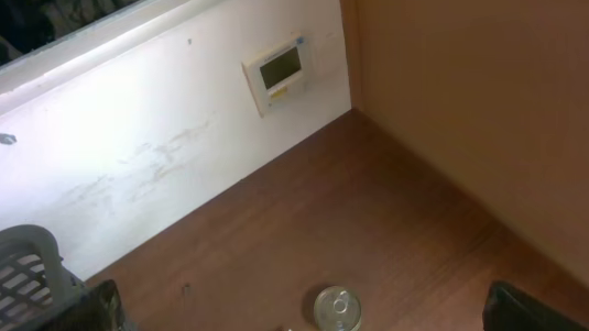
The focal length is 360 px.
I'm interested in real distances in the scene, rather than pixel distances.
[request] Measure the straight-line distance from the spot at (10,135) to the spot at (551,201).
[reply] 75.1 cm
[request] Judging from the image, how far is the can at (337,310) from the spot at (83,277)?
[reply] 50.6 cm
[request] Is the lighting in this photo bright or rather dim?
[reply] Rather dim
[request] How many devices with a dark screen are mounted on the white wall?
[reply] There is one.
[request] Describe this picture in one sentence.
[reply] A brown surface with a small round metallic object on it meets a scuffed white wall with a small panel mounted on it, with a brown panel on the right and part of a grey slatted basket on the left.
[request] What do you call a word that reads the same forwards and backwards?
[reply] A palindrome
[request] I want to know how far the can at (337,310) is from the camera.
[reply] 55.9 cm
